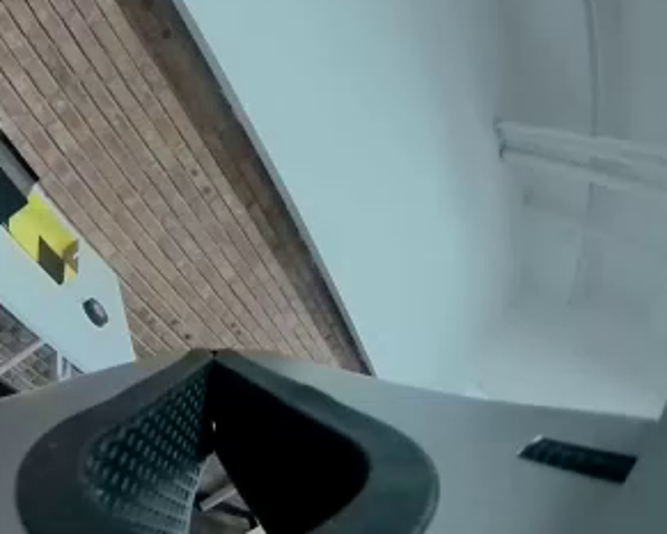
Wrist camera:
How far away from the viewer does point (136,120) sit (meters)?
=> Maybe 0.836 m.
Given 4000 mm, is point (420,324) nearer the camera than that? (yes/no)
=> Yes.
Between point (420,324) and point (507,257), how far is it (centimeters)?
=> Best guess: 99.6 cm.
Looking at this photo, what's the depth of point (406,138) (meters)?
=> Estimated at 1.417 m.
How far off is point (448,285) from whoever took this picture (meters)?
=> About 2.187 m from the camera.
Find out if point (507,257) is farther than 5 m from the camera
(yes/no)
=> No.
